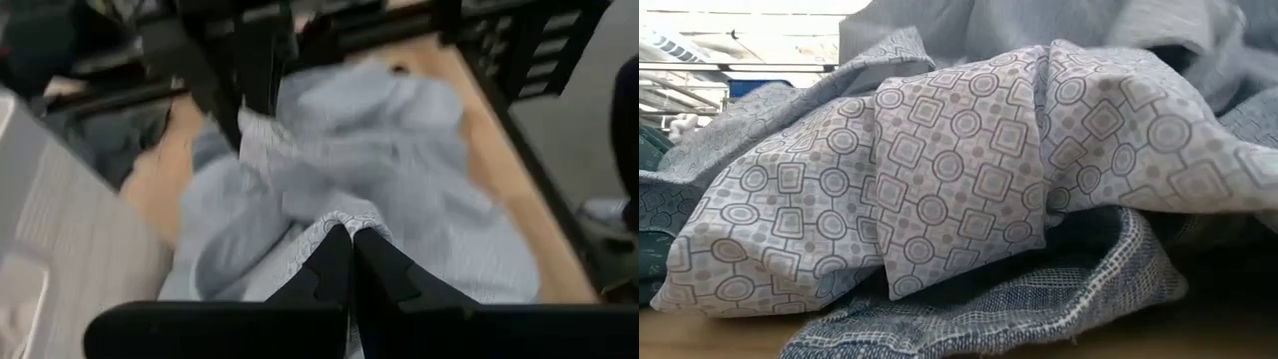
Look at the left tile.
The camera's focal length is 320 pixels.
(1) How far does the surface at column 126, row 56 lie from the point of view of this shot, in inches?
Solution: 6.8
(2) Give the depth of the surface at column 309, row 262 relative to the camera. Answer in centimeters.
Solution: 7.5
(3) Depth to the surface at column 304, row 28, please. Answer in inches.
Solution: 18.9
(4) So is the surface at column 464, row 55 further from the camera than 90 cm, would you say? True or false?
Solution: false
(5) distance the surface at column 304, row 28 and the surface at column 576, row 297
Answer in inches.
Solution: 18.0
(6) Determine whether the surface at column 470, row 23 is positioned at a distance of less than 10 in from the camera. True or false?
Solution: false
